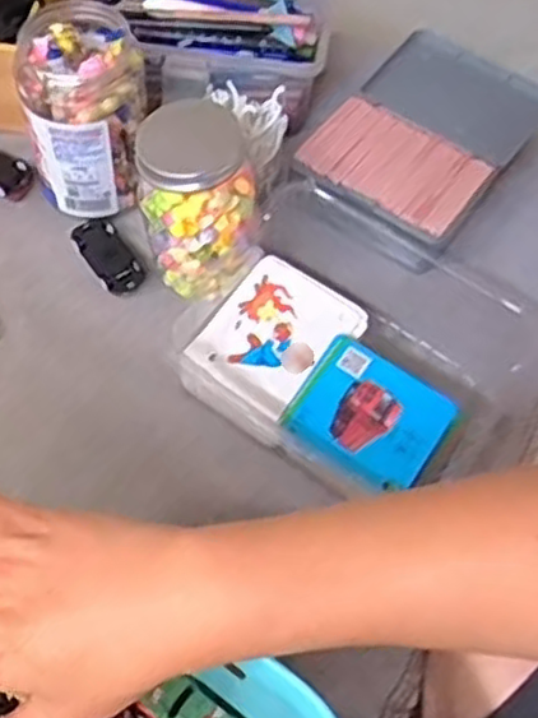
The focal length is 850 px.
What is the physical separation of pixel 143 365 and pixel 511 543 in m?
0.29

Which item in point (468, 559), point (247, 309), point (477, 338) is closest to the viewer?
point (468, 559)

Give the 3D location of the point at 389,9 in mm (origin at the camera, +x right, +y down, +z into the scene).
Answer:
(212, -634, 1578)

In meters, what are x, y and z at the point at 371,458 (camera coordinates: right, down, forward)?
(0.056, 0.056, 0.489)

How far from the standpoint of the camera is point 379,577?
1.026ft

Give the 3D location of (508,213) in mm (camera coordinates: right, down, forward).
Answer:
(176, -110, 665)

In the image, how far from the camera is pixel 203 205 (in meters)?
0.50

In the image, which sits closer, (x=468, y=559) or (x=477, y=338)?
(x=468, y=559)

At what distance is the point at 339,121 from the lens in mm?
621

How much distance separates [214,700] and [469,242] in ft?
1.25

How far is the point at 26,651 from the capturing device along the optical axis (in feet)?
1.04

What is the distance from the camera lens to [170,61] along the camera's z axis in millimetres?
618

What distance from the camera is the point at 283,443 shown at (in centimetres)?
48.4

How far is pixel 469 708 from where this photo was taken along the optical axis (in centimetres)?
45.0

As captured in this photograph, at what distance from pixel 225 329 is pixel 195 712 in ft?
0.75

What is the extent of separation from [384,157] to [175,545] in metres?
0.37

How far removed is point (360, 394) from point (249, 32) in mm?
293

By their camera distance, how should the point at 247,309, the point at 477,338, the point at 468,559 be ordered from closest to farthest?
the point at 468,559, the point at 247,309, the point at 477,338

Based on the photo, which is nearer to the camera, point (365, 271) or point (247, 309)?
point (247, 309)

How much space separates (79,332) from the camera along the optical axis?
21.97 inches

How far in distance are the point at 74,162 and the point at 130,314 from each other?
108 mm

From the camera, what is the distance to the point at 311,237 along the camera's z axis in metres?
0.60
